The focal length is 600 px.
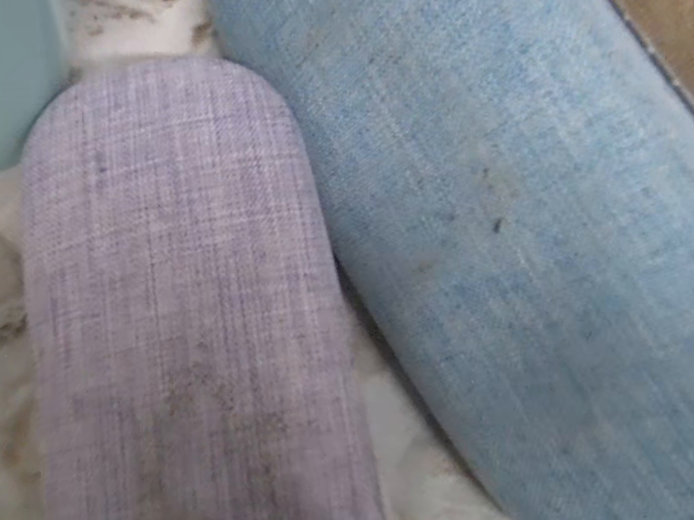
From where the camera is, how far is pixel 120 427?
0.313 ft

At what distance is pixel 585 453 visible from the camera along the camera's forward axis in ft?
0.408

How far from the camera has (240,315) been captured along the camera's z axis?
0.352ft

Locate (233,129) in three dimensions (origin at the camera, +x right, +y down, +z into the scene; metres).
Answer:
(-0.022, -0.024, 0.118)

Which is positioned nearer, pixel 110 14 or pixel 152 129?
pixel 152 129

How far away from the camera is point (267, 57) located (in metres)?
0.136

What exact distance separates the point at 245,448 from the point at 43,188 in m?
0.060

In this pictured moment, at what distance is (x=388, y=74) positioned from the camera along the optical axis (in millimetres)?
126

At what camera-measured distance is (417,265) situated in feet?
0.421

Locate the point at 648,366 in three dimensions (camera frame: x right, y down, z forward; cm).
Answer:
(4.6, 1.7, 12.3)

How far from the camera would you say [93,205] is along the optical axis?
0.106 metres

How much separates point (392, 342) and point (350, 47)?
2.28 inches

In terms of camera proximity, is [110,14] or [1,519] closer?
[1,519]

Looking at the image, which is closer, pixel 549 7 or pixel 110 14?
pixel 549 7

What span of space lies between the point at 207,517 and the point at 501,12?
0.094m

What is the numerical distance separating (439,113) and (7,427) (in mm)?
106

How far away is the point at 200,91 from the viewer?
11.9 centimetres

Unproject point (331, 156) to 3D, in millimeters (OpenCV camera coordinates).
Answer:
(-5, -20, 133)

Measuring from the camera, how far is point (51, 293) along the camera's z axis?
10.2cm

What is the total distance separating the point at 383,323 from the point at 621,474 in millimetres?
46

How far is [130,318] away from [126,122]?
1.45 inches
